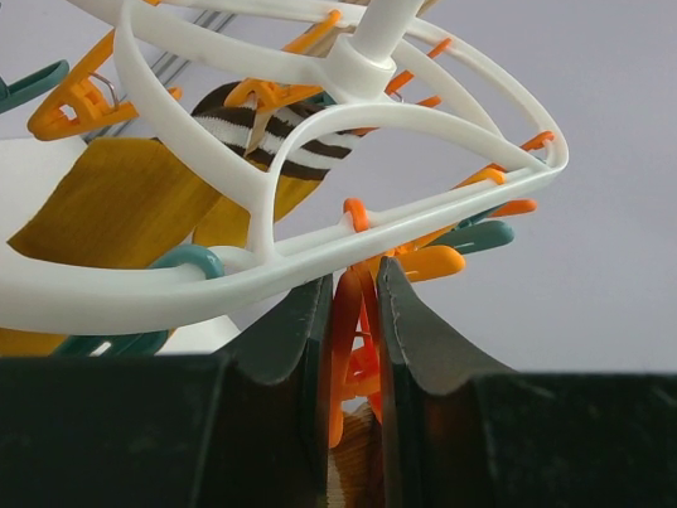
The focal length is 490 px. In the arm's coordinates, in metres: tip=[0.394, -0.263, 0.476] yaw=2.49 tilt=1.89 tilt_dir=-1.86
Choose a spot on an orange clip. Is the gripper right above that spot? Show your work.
Orange clip: pixel (271, 95)
Spot straight below the gripper: (355, 269)
Offset right in the picture ≈ -0.052 m
Offset up in the picture ≈ 0.016 m
Picture right, in the arm's axes = (cos(yaw), sin(yaw)) = (cos(2.49), sin(2.49)) = (-0.795, 0.606)
Picture up, in the arm's axes = (-sin(yaw), cos(yaw)) = (-0.606, -0.795)
Move = offset right · picture right + offset up · picture up = -0.052 · (-0.795, 0.606) + 0.016 · (-0.606, -0.795) = (0.032, -0.044) m
Target = tip + move = (0.394, -0.263) + (0.032, -0.044) = (0.426, -0.307) m
Length of the move = √(0.032² + (-0.044)²) = 0.054 m
Lined up (within 0.02 m)? 0.054 ≥ 0.02, so no
